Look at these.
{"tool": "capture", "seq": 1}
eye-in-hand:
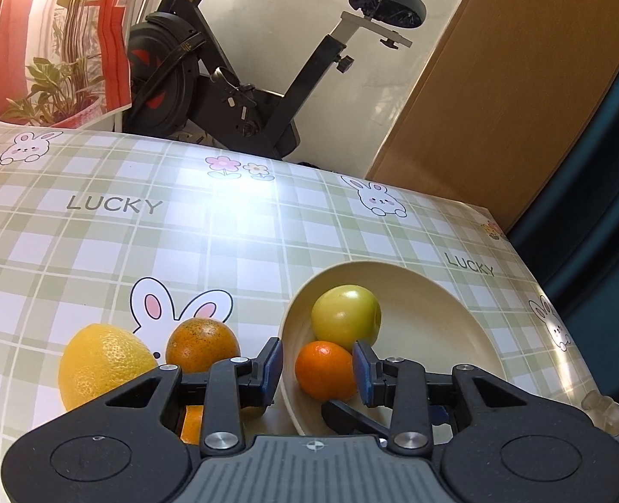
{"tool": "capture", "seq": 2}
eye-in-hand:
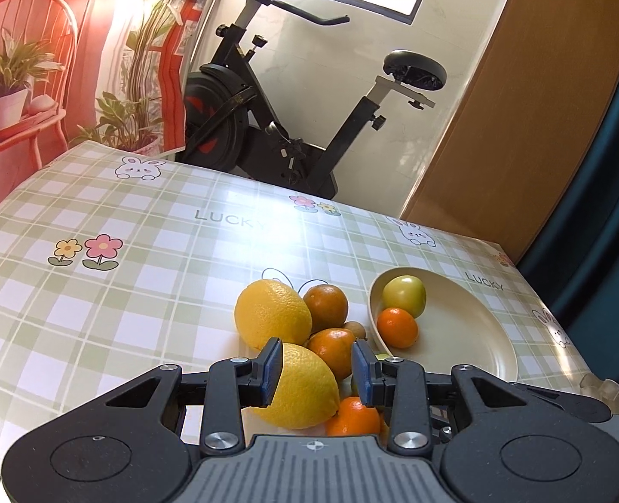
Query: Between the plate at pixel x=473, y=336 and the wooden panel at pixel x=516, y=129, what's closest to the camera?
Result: the plate
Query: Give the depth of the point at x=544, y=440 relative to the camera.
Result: ~46 mm
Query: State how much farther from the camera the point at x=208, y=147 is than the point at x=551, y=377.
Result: ~845 mm
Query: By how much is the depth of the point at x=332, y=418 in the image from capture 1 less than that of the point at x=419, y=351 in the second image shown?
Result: 139 mm
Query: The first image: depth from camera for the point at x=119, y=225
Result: ~233 mm
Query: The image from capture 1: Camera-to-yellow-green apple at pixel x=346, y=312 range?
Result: ~192 mm
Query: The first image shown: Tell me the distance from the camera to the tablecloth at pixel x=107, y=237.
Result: ~220 mm
